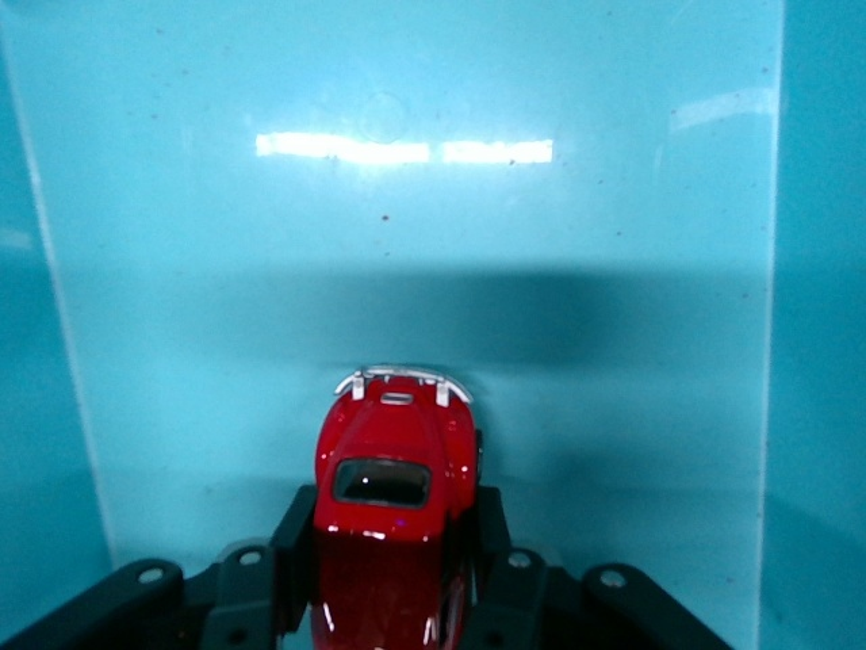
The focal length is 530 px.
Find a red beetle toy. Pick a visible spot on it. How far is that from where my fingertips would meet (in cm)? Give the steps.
Where the fingertips would meet: at (401, 517), depth ≈ 16.4 cm
Red beetle toy: at (391, 477), depth ≈ 12.8 cm
Ahead = object depth − fingertip depth = 12.8 − 16.4 = -3.6 cm
Right of the fingertips ≈ 0.0 cm
Down from the fingertips ≈ -2.3 cm
Total distance = √(ahead² + right² + down²) = √((-3.6)² + 0.0² + (-2.3)²) = 4.3 cm
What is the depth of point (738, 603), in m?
0.167
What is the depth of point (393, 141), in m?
0.150
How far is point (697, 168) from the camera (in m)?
0.145
